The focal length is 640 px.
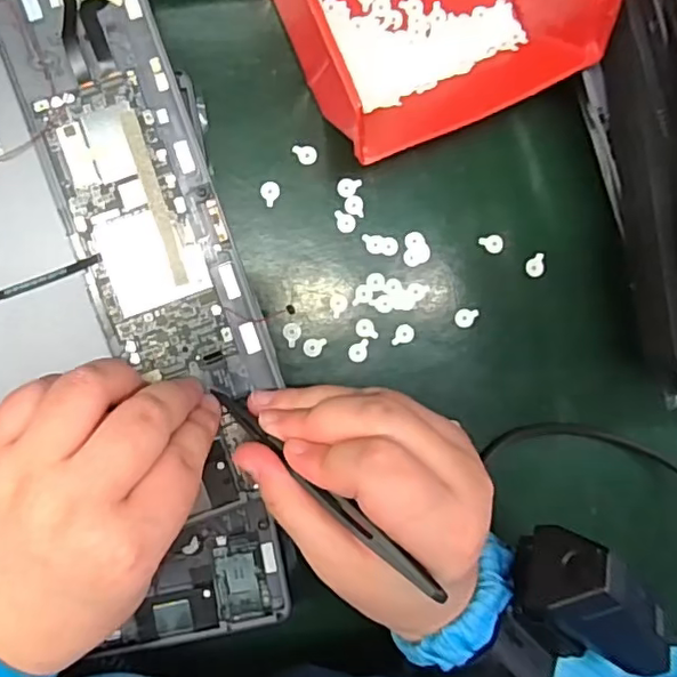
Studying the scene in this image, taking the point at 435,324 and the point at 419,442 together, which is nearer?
the point at 419,442

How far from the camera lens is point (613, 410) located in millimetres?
356

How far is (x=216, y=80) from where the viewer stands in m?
0.30

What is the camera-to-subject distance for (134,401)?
8.40 inches

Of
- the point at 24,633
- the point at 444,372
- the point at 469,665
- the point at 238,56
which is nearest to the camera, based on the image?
the point at 24,633

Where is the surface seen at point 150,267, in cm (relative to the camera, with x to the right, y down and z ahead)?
(-7.9, -3.0, 25.4)

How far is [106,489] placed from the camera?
0.20 meters

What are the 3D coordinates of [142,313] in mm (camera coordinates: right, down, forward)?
(-82, -11, 254)

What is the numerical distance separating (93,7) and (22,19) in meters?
0.03

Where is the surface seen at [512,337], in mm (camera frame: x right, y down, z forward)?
(85, -1, 346)

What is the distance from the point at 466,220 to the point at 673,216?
0.09m

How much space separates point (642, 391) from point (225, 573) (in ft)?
0.74

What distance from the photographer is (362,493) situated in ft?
0.71

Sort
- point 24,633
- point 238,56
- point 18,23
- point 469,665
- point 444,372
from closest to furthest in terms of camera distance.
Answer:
1. point 24,633
2. point 18,23
3. point 469,665
4. point 238,56
5. point 444,372

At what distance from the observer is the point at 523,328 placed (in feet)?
1.14

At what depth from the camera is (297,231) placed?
31.9 cm

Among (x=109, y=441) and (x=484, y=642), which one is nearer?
(x=109, y=441)

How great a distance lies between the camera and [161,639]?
28.9cm

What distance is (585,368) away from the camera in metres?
0.35

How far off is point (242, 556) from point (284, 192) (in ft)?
0.58

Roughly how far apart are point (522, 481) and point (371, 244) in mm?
144

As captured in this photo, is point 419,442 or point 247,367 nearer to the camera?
point 419,442

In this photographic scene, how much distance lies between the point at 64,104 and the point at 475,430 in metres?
0.25
